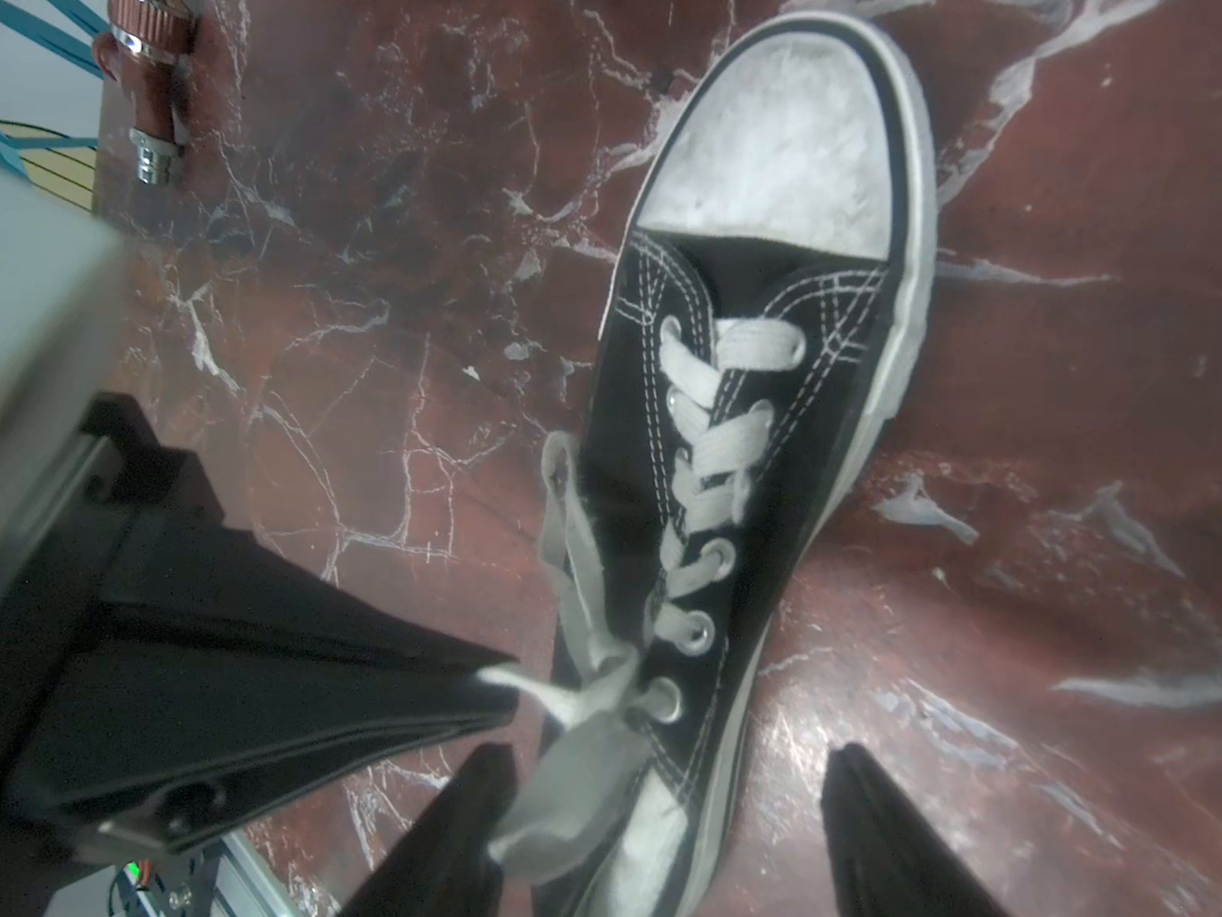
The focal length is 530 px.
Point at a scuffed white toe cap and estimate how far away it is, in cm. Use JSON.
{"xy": [775, 166], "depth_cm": 12.3}
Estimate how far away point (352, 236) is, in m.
0.269
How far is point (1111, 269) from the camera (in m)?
0.127
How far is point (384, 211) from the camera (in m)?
0.257
